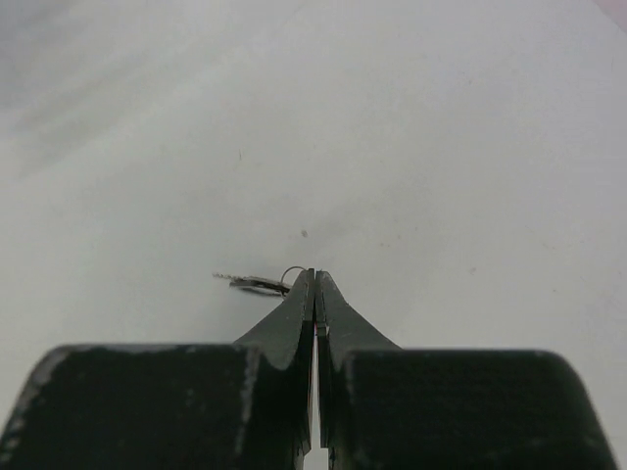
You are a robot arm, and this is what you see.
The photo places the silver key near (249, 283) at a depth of 24.5 centimetres.
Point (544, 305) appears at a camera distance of 29.5 centimetres.
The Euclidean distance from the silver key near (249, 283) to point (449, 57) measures 27.3 centimetres.
